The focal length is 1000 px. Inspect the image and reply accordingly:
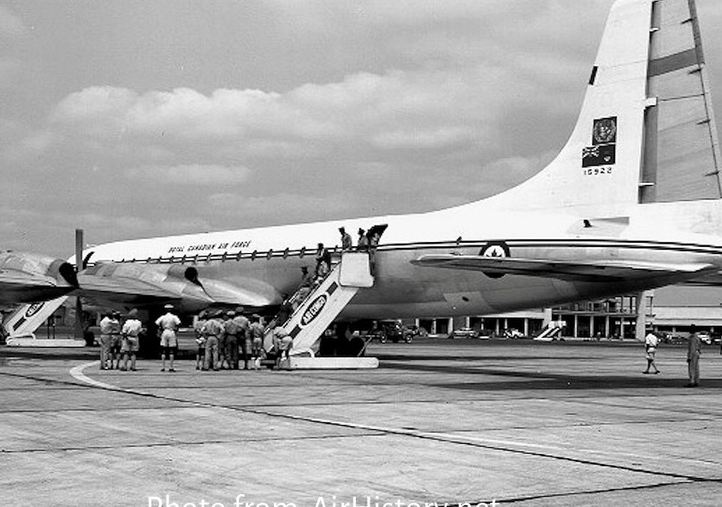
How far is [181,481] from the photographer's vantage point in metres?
8.36

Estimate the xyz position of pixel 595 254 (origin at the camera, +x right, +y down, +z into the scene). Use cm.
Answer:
(516, 2, 2228)

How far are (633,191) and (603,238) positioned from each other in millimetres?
1230

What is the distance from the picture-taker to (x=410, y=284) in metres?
27.0

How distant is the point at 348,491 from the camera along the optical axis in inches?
320

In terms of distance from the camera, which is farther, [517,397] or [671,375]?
[671,375]

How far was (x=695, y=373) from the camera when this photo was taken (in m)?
21.9

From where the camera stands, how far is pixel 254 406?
48.0 ft

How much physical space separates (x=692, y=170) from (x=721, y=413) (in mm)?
7369

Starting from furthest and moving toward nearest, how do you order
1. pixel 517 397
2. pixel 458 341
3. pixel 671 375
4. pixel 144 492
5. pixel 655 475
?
pixel 458 341, pixel 671 375, pixel 517 397, pixel 655 475, pixel 144 492

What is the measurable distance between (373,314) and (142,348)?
8.10m

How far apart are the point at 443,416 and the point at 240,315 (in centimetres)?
1227

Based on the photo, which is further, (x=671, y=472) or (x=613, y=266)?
(x=613, y=266)

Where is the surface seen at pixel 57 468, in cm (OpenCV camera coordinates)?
(-268, 190, 884)

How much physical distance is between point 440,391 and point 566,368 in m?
12.2

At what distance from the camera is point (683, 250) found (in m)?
21.0

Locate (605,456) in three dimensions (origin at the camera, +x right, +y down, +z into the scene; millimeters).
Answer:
(2487, 2074, 10388)

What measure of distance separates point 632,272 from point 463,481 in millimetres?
13438

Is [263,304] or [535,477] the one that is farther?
[263,304]

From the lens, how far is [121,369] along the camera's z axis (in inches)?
913

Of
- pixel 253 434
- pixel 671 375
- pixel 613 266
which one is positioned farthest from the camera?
pixel 671 375

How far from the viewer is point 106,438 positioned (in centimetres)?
1078

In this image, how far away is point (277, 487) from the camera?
27.0ft
